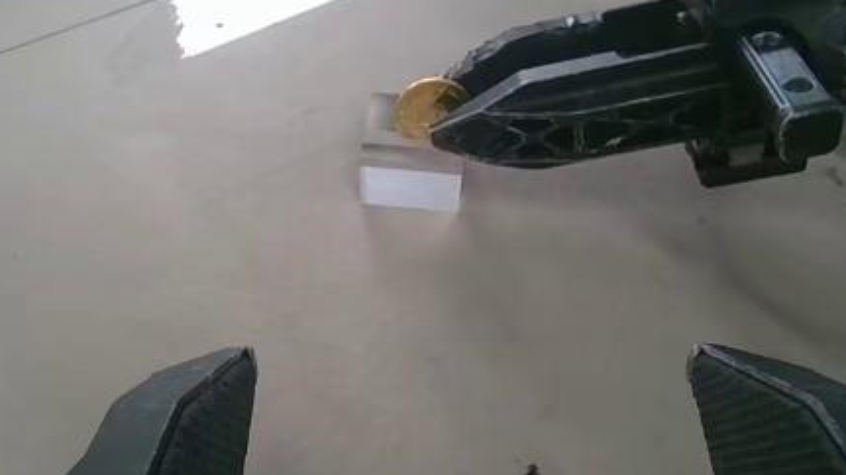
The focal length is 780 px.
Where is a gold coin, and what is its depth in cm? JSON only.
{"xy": [423, 106], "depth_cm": 21.2}
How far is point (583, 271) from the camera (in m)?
0.21
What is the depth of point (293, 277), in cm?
20.7
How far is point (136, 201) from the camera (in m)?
0.23
